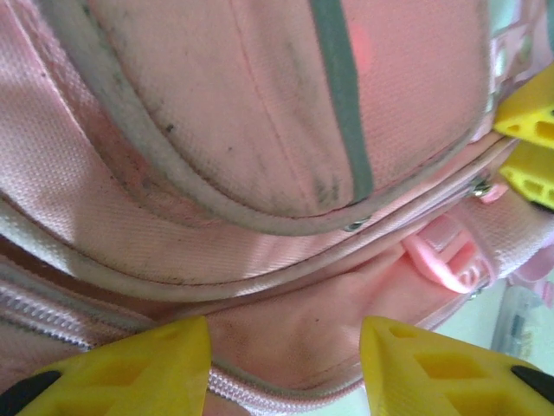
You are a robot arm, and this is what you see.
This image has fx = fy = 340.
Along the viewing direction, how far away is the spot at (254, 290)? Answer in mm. Its depth is about 97 millimetres.
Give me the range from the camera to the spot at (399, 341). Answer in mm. The camera is 74 millimetres from the spot at (399, 341).
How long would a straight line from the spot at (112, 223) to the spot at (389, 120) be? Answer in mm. It's about 81 millimetres.
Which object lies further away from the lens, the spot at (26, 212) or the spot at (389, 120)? The more distant is the spot at (389, 120).
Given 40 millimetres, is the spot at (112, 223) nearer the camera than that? no
